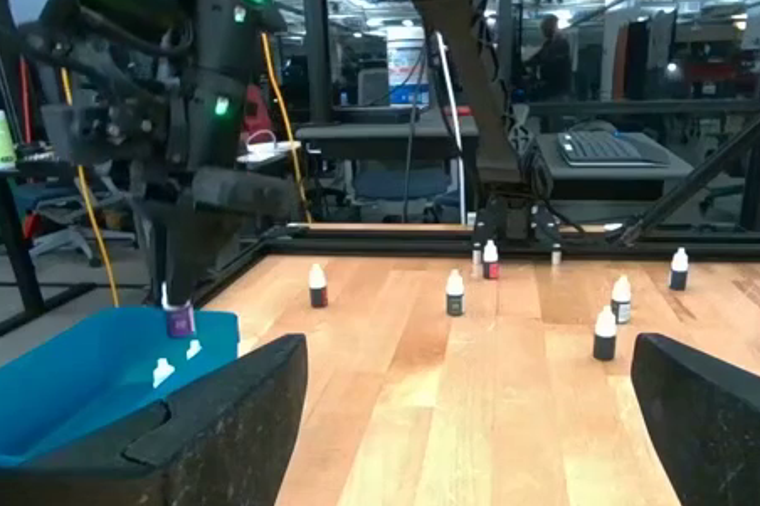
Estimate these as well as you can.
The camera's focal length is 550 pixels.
Sweeping sideways from the photo's centre, which direction gets you to the small bottle located at (182, 318) before you hit the edge, right or left?
=> Left.
If a perception system reported the small bottle located at (182, 318)'s side relative to the gripper in the camera view without error, which side would it report, right or left?
=> Left.
